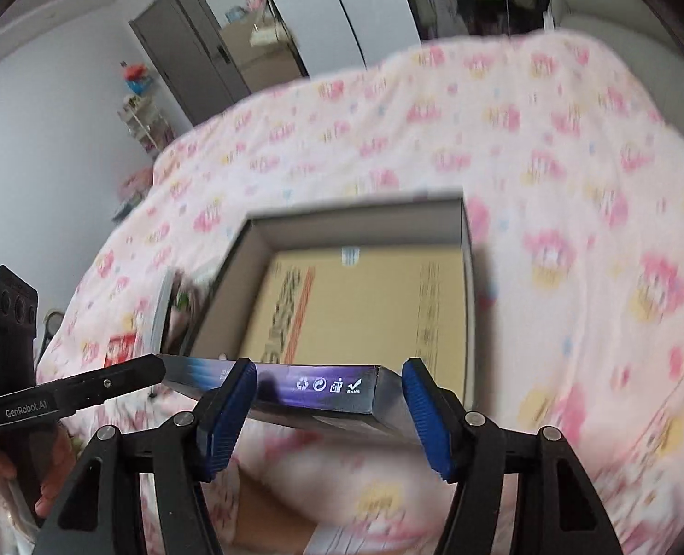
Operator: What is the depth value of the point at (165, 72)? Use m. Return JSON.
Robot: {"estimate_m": 1.919}
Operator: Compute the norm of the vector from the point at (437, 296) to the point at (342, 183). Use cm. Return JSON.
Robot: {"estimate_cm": 31.2}
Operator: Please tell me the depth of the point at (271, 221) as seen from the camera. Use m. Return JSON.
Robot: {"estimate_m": 0.397}
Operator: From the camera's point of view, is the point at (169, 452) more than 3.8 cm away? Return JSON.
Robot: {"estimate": true}
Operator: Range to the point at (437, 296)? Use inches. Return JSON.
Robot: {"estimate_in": 12.4}
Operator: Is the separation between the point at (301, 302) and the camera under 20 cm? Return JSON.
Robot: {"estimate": false}
